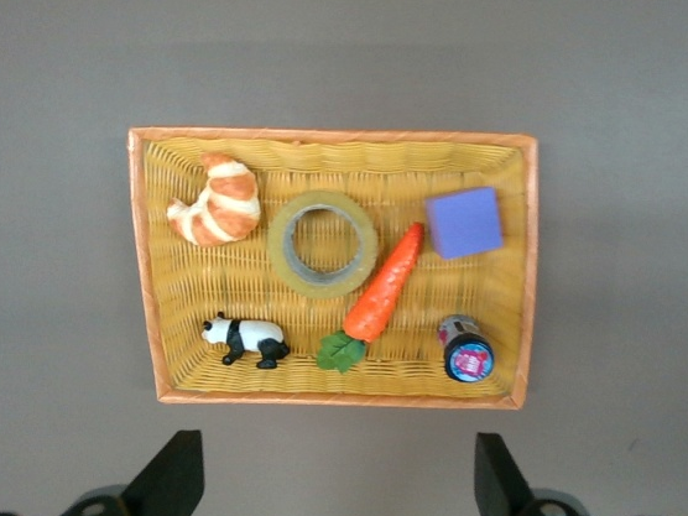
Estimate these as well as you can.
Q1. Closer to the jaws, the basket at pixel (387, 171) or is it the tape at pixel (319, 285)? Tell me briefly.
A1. The tape.

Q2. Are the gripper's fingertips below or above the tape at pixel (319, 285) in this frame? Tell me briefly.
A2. In the frame, the gripper's fingertips are below the tape at pixel (319, 285).

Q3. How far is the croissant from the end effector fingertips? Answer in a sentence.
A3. The fingertips are 0.37 meters from the croissant.

